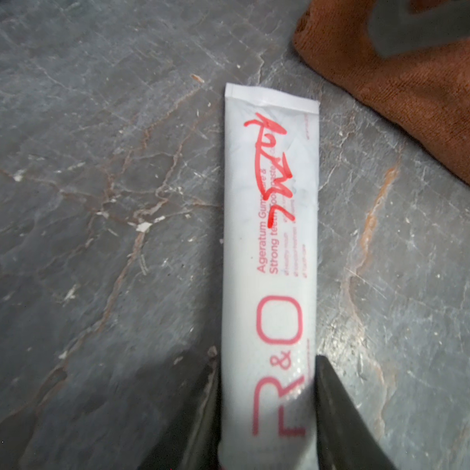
(1) Which way should the rust-brown microfibre cloth at x=461, y=92 slide to reach the nearer side edge of the photo, right or left?
Solution: right
(2) Would you be wrong to say the rust-brown microfibre cloth at x=461, y=92 is in neither the centre nor the right of the picture?
Solution: yes
